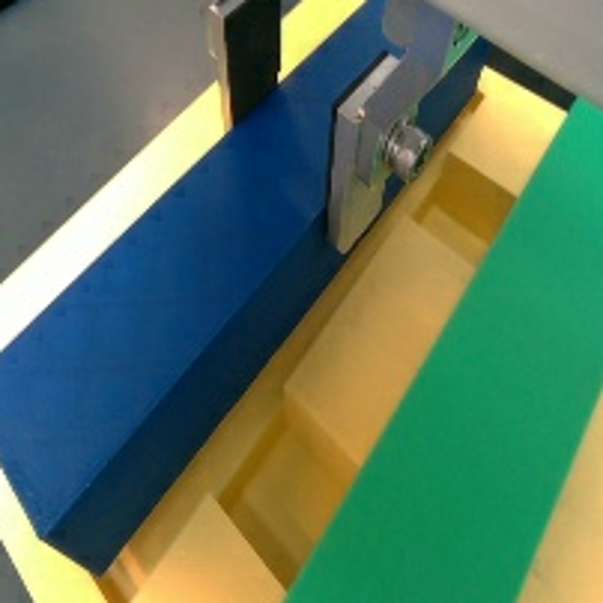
[INFO] the point at x=216, y=117 camera depth: 19.6 centimetres
[INFO] distance the point at x=64, y=46 to the point at x=147, y=162: 18.2 centimetres
[INFO] additional distance the point at x=64, y=46 beyond the point at x=308, y=347: 14.4 centimetres
[INFO] nearer item, the point at x=147, y=162 vs the point at x=258, y=437: the point at x=258, y=437
[INFO] the point at x=258, y=437 → the point at x=308, y=347 length: 2.9 centimetres
[INFO] estimated 3D distance, the point at x=592, y=449 to the point at x=216, y=117: 16.1 centimetres
[INFO] distance camera to the point at x=592, y=449: 14.2 centimetres
